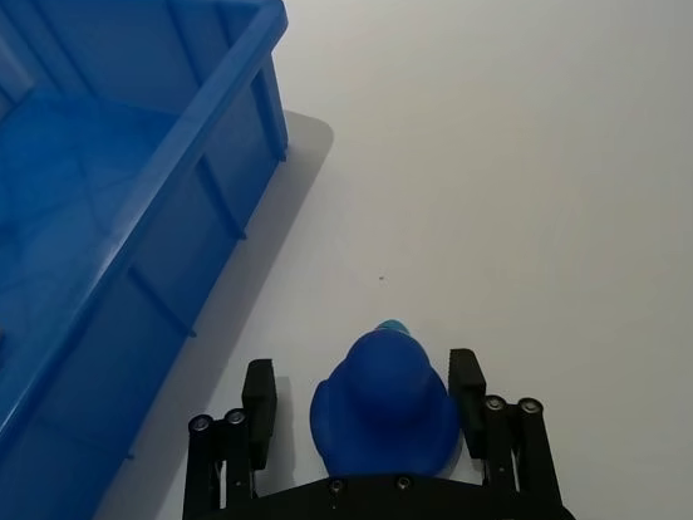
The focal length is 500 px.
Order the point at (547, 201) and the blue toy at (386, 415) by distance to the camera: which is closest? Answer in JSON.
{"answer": "blue toy at (386, 415)"}
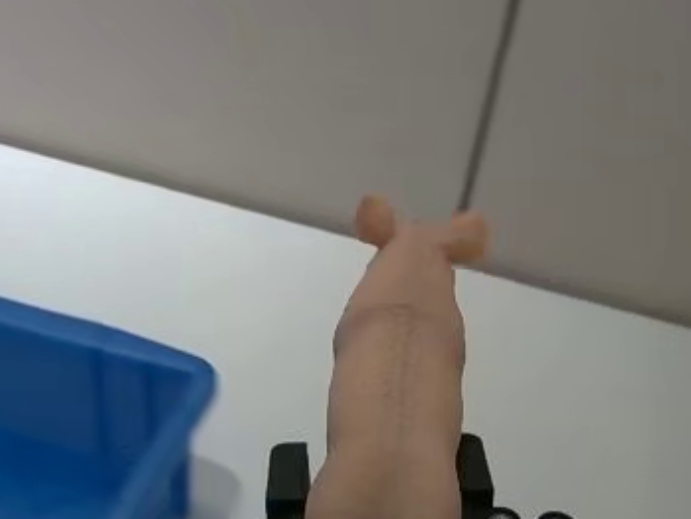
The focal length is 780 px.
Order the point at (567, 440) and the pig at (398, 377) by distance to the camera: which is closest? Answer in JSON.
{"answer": "pig at (398, 377)"}
